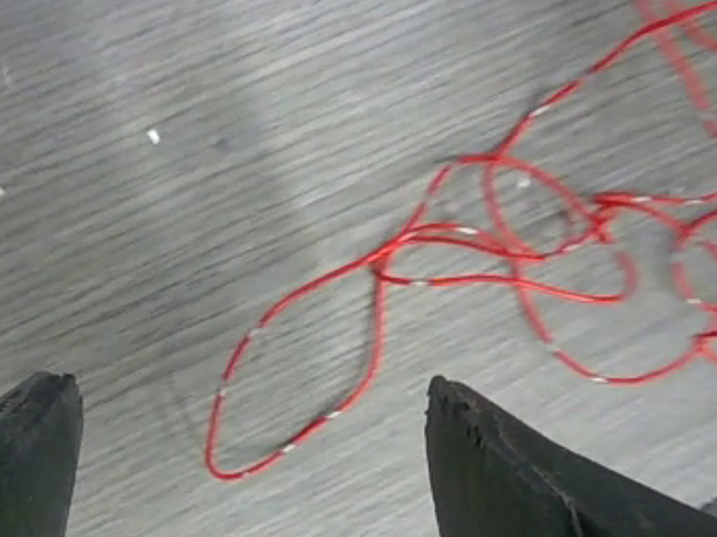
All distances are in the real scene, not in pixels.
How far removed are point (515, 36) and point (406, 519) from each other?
12.9cm

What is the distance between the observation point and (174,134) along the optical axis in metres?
0.176

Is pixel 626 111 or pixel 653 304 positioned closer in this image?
pixel 626 111

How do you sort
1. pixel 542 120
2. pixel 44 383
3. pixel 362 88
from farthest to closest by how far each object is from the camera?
pixel 542 120 → pixel 362 88 → pixel 44 383

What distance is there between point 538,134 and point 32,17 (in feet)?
0.403

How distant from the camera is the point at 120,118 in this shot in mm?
171

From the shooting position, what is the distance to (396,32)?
0.626 ft

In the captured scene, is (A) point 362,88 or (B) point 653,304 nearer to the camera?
(A) point 362,88

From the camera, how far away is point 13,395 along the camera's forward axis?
0.414 ft

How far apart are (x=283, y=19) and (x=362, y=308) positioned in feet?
0.232

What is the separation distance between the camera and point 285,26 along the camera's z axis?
0.180m

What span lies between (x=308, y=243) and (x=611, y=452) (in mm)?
119

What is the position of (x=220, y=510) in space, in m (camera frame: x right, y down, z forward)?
(-0.035, 0.061, 0.203)

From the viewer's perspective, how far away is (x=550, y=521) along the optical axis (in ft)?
0.288

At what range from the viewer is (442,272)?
21.2 cm

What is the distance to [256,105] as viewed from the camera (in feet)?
0.596

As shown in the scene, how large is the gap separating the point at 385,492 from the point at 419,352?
4.0 centimetres

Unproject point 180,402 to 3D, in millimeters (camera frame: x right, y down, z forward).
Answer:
(-42, 32, 192)

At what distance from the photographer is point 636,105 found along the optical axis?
0.729 ft

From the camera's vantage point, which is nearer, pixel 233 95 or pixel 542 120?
pixel 233 95

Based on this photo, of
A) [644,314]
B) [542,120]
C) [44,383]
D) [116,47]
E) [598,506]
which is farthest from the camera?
[644,314]

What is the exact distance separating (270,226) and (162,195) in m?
0.027

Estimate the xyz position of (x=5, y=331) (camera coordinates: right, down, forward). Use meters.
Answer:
(-0.077, 0.014, 0.171)
